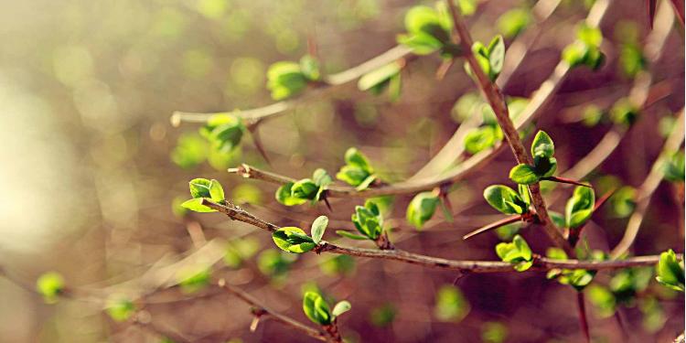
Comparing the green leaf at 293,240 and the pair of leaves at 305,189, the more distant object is the pair of leaves.
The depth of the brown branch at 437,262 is 22.8 cm.
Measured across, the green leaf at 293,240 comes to 0.6 cm.
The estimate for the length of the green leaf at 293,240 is 1.1 cm.
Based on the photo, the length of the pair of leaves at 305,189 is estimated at 1.6 cm.
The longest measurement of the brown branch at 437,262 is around 12.0 cm.
